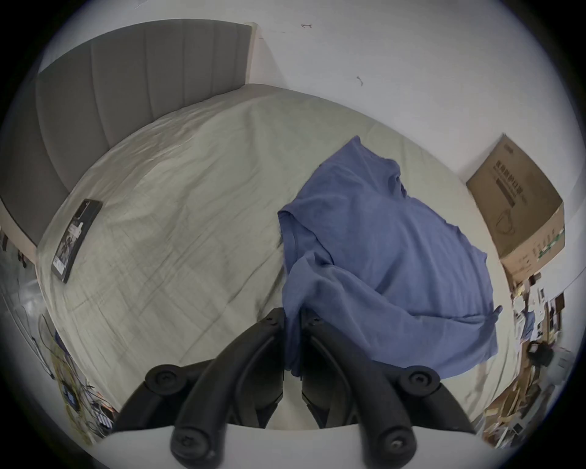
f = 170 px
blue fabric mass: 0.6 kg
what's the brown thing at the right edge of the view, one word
Box
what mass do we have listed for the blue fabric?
The blue fabric is listed at 0.6 kg.
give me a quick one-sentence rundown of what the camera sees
A black gripper is holding part of a blue cloth spread on a bed with a pale sheet and a grey padded headboard, with a cardboard box and clutter off to the right.
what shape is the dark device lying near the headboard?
A thin rectangle
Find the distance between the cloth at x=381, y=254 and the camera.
229 mm
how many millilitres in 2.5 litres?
2500 mL
